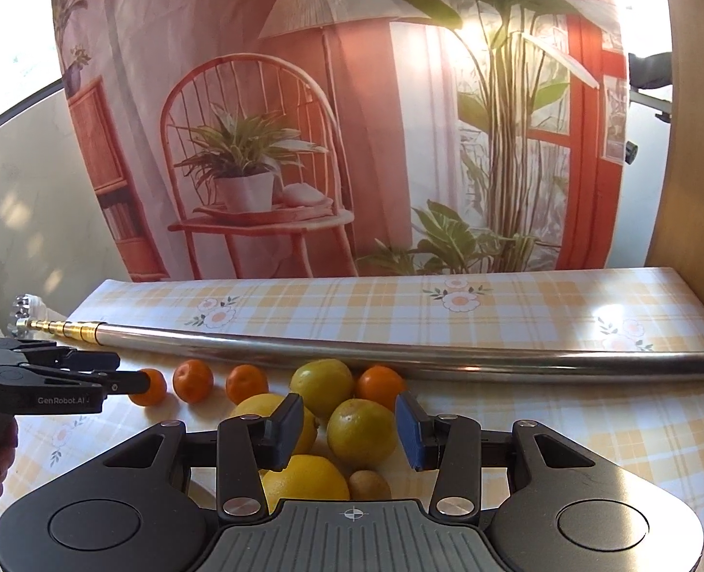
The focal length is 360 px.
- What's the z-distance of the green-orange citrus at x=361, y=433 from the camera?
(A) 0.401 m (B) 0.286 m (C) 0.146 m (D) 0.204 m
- (D)
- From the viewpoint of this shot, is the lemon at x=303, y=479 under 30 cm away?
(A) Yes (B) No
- (A)
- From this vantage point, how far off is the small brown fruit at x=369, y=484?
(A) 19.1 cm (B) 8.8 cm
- (A)
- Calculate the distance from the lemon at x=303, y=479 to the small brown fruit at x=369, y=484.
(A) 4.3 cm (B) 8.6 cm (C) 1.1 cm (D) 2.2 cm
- (A)
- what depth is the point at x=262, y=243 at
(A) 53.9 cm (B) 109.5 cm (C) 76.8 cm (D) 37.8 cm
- (C)
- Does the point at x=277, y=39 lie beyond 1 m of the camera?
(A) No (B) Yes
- (A)
